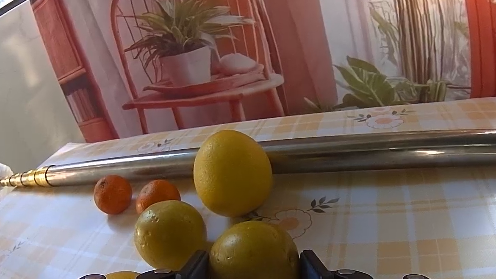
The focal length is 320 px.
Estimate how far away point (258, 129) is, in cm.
35.8
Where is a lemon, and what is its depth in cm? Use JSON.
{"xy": [253, 264], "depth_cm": 12.3}
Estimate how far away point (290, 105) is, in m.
0.676
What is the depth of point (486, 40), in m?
0.422
